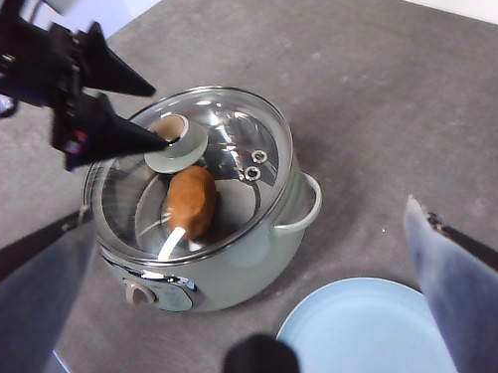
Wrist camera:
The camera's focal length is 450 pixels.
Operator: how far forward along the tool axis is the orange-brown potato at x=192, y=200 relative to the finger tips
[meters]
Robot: 0.325 m
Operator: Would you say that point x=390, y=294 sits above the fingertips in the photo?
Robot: no
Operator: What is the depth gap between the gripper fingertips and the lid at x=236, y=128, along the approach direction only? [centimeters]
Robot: 41.4 cm
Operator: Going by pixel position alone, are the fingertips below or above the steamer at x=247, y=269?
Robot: above
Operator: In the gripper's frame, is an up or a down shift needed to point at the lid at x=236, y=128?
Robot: down
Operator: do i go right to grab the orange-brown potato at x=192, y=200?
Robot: no
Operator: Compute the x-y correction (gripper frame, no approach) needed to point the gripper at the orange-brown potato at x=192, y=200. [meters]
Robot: left by 0.069 m and down by 0.179 m
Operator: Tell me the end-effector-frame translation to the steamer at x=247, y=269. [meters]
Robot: left by 0.007 m, down by 0.222 m and forward by 0.259 m
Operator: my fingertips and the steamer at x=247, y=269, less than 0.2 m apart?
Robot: no
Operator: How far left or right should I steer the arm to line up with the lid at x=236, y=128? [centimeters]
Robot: left by 2.2 cm
